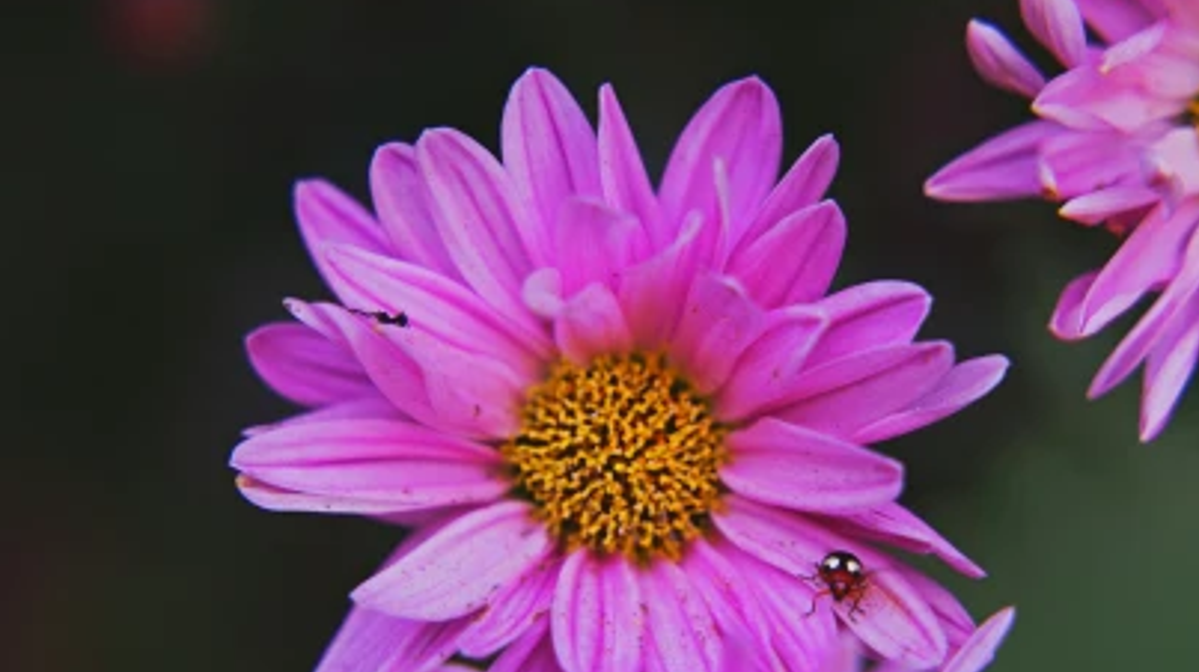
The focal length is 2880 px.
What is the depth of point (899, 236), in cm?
25.2
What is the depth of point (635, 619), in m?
0.208
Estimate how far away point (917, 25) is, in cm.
26.4
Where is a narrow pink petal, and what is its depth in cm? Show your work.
Pixel: (370, 465)
Opposite edges: (236, 450), (507, 480)
Size in pixels = √((507 − 236)² + (480 − 450)²) = 273 px
Real size ≈ 2.0 cm
Depth = focal length × real size ÷ size in pixels = 2880 × 2.0 ÷ 273 = 21.1 cm
